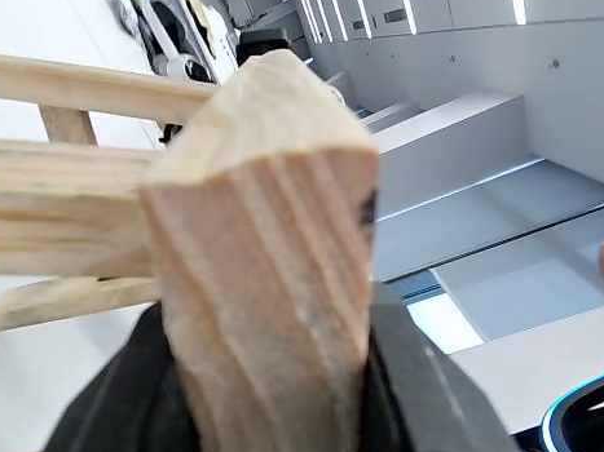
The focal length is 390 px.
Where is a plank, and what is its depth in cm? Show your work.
Pixel: (255, 207)
Endpoints: (163, 300), (367, 312)
Apparent size = sqrt((367 - 163)**2 + (312 - 300)**2) = 204 px
Actual size ~ 3.2 cm
Distance from the camera = focal length * actual size / apparent size = 390 * 3.2 / 204 = 6.1 cm
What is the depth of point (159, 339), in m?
0.067
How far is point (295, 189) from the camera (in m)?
0.057
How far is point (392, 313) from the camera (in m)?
0.070
